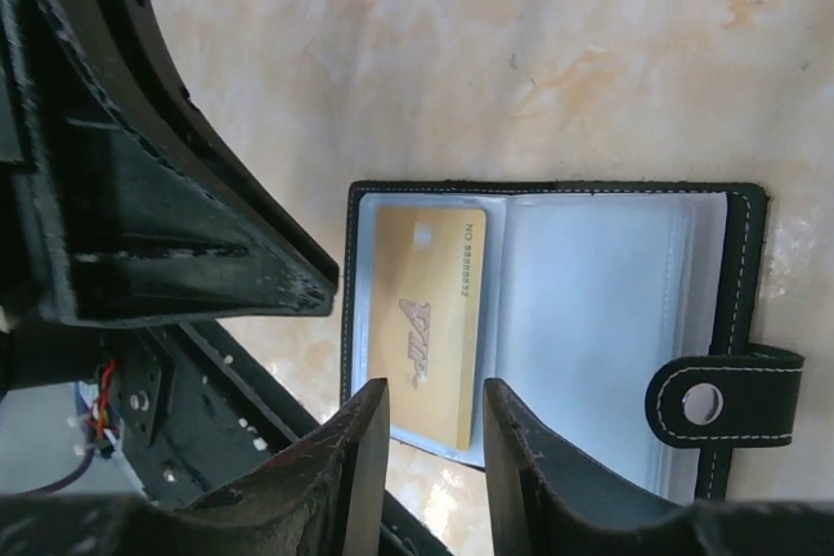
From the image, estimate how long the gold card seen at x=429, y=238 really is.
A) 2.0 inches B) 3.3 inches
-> B
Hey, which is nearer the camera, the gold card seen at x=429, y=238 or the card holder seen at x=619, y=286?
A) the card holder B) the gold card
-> A
